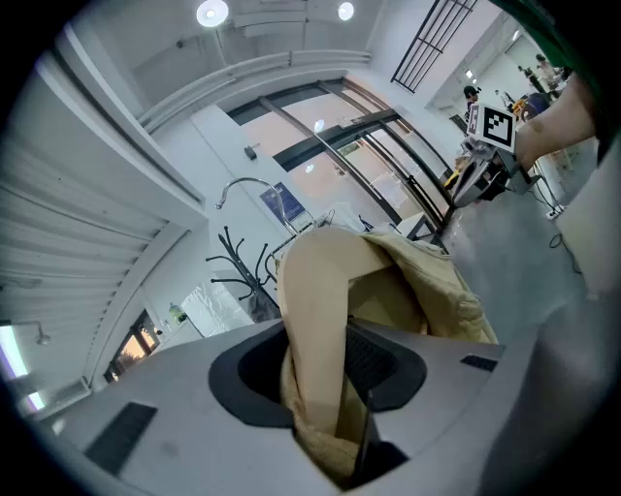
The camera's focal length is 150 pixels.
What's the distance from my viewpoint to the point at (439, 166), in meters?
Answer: 2.58 m.
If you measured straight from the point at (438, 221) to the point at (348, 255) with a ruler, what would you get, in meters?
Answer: 3.12 m.
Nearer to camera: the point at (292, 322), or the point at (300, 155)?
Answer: The point at (292, 322).
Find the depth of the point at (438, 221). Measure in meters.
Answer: 2.20 m.
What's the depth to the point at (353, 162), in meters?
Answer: 2.19 m.
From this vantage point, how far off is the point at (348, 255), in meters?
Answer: 0.12 m.
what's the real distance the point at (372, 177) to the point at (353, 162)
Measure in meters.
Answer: 0.40 m.
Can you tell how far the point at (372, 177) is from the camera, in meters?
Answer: 2.17 m.
